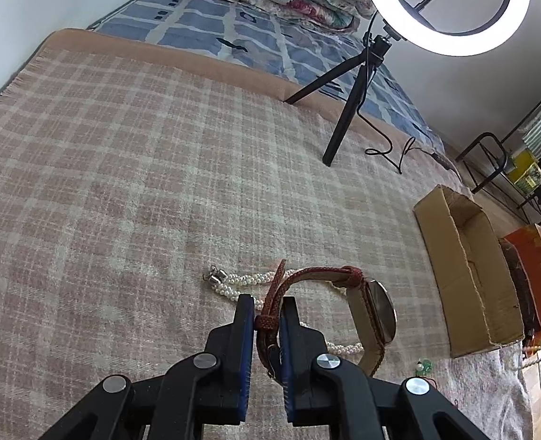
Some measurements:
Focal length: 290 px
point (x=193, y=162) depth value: 30.2 centimeters.
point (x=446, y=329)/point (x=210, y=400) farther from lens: Point (x=446, y=329).
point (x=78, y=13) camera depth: 36.2 centimeters.
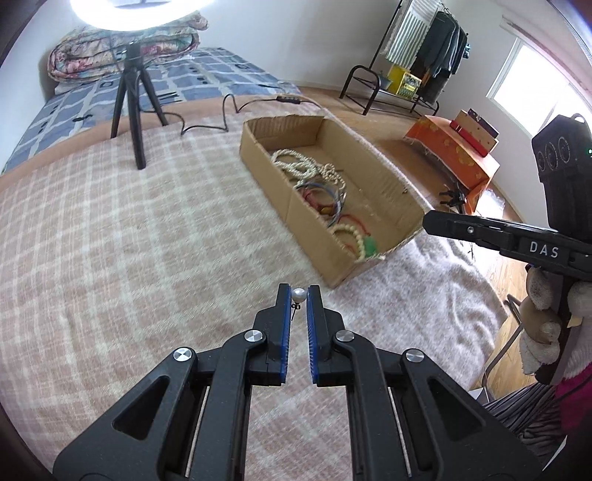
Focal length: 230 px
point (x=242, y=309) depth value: 20.8 centimeters.
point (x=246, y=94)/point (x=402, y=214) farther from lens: Point (x=246, y=94).
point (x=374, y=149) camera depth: 47.2 centimeters.
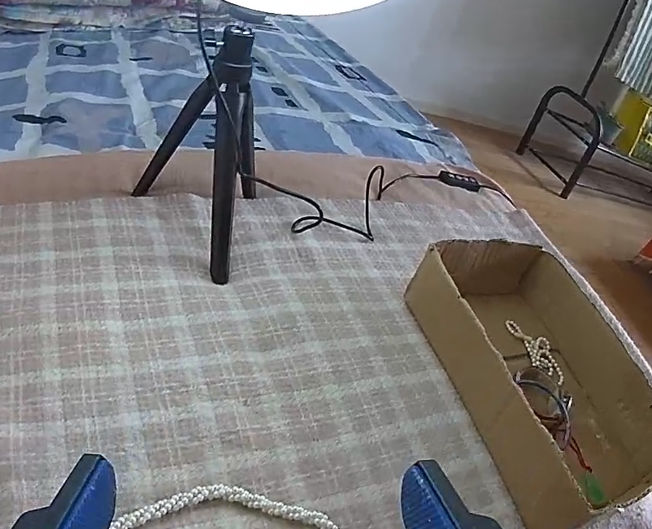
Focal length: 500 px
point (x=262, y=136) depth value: 67.2 centimeters.
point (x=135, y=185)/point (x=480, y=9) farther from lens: Point (x=480, y=9).
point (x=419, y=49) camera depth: 183.5 centimeters.
